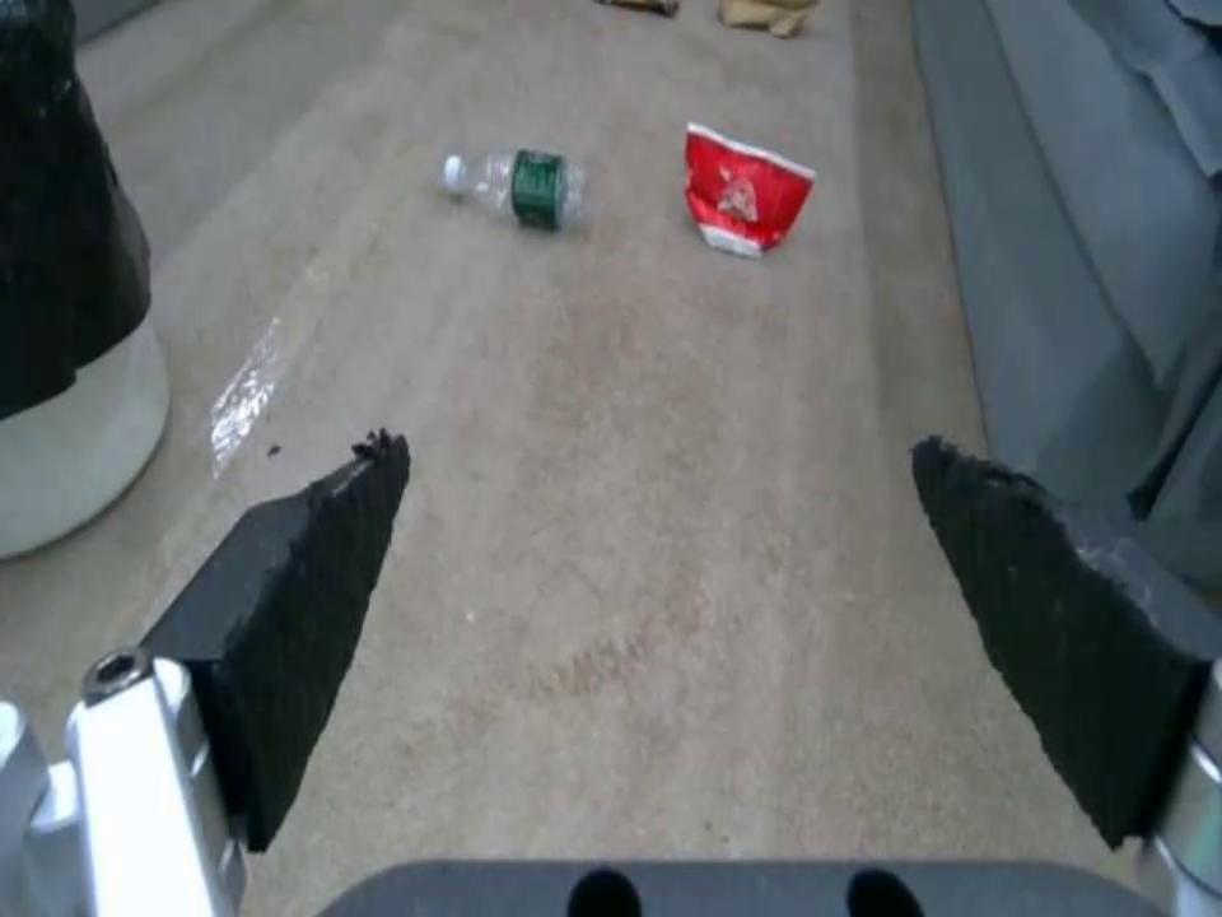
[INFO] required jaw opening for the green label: 5.8 cm.
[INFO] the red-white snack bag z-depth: 75.5 cm.
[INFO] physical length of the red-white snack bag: 13.7 cm.
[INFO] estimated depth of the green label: 72.1 cm.
